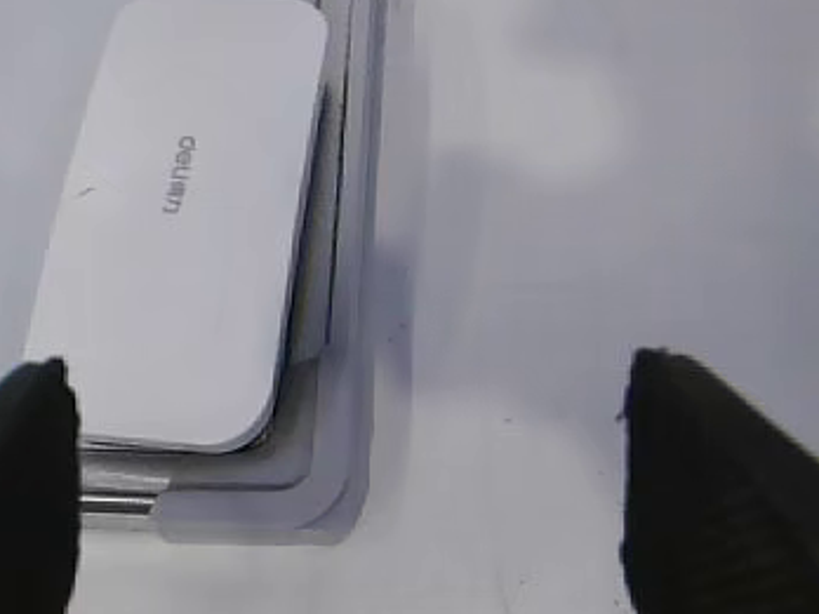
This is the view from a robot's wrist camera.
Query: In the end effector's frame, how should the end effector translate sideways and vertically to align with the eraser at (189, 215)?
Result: Left: 36 mm, down: 52 mm.
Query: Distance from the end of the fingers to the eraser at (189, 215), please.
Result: ~172 mm.
